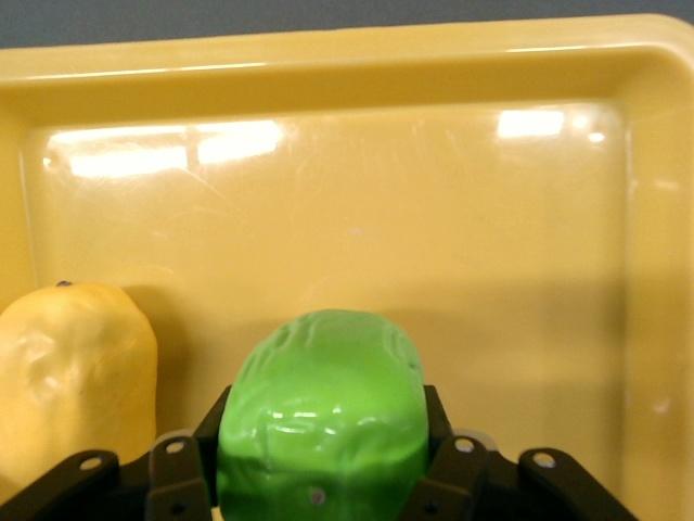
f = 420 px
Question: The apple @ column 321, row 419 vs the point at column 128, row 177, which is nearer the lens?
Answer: the apple @ column 321, row 419

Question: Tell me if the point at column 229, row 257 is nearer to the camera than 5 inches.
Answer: no

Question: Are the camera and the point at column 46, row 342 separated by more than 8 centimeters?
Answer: yes

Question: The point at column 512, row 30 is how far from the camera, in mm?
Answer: around 171 millimeters

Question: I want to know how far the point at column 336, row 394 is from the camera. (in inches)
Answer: around 4.6 inches

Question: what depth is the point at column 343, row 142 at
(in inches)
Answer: around 7.8 inches

